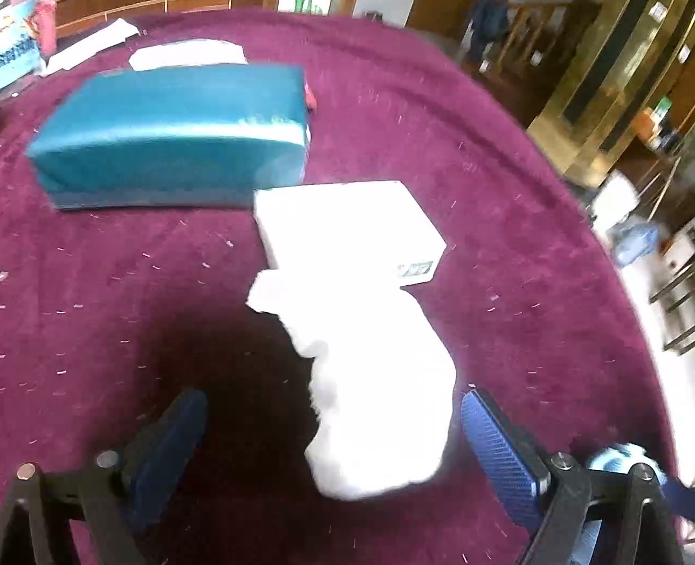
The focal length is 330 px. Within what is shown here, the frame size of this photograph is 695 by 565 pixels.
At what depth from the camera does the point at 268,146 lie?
0.131m

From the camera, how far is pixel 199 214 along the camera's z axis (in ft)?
0.529

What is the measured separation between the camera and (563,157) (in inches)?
62.17

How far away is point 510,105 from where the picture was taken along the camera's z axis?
211.5cm

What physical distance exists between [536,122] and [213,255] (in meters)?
2.280

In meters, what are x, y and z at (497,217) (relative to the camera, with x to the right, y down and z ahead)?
(0.110, -0.048, 0.223)

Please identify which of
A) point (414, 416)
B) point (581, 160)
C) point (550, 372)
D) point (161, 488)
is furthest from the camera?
point (581, 160)

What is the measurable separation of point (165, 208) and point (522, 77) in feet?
10.582

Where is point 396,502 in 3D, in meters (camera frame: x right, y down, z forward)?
(0.020, 0.087, 0.110)

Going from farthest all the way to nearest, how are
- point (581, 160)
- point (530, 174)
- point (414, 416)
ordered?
1. point (581, 160)
2. point (530, 174)
3. point (414, 416)

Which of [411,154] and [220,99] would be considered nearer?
[220,99]

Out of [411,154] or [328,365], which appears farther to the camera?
[411,154]

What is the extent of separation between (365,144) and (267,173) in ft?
0.376

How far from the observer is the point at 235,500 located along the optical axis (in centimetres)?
9.8

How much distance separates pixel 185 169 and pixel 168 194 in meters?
0.020

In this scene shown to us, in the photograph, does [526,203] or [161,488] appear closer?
[161,488]

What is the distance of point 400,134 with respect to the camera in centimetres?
25.2

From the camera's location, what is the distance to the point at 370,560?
94mm

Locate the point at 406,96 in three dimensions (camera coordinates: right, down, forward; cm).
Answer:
(6.3, -19.3, 30.2)

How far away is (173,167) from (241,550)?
159 mm

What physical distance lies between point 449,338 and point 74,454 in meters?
0.179

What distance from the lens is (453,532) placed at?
106mm

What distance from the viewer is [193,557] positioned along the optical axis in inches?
3.14
